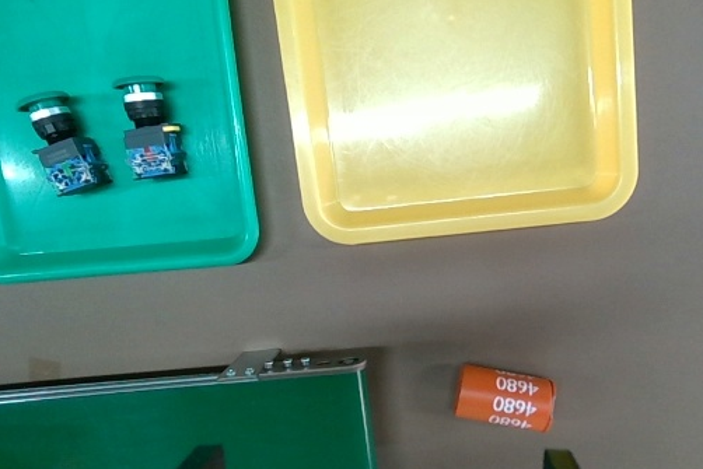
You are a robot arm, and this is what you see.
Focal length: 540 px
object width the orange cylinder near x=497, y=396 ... 4.4 centimetres
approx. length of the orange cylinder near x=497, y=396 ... 7.9 centimetres
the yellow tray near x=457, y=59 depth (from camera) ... 43.2 centimetres
